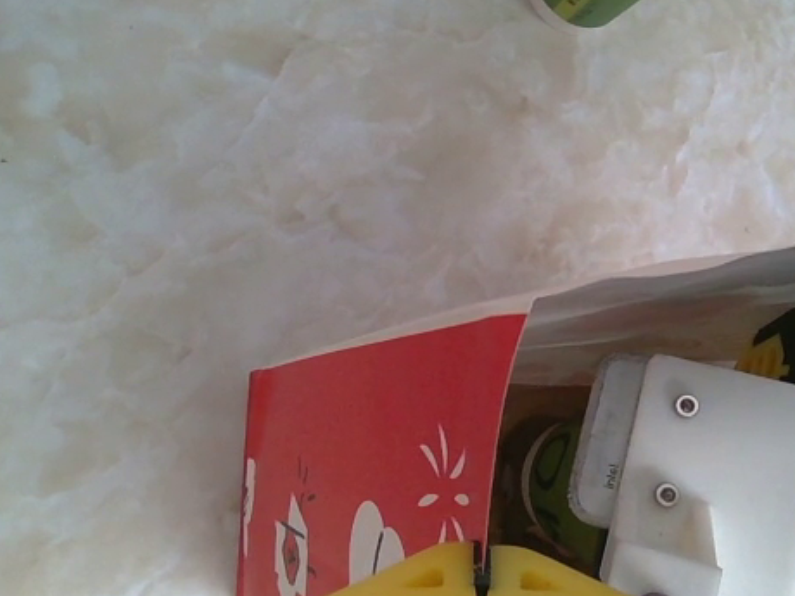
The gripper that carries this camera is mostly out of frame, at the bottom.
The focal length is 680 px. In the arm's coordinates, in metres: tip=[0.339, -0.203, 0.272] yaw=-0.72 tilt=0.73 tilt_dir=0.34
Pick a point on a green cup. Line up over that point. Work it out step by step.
Green cup: pixel (545, 465)
Where the gripper would land: (268, 483)
Error right in the image ≈ 0.110 m
Error up in the image ≈ 0.011 m
Image right, in the arm's axes = (cos(yaw), sin(yaw)) = (cos(-0.72), sin(-0.72)) = (0.752, -0.659)
Image up, in the arm's axes = (-sin(yaw), cos(yaw)) = (0.659, 0.752)
Move = error right · image right + error up · image up = 0.110 · (0.752, -0.659) + 0.011 · (0.659, 0.752) = (0.090, -0.064) m
New position = tip + move = (0.339, -0.203) + (0.090, -0.064) = (0.429, -0.267) m
Distance to move = √(0.090² + (-0.064)²) = 0.110 m
Lined up before moving (within 0.02 m)? 0.110 ≥ 0.02, so no
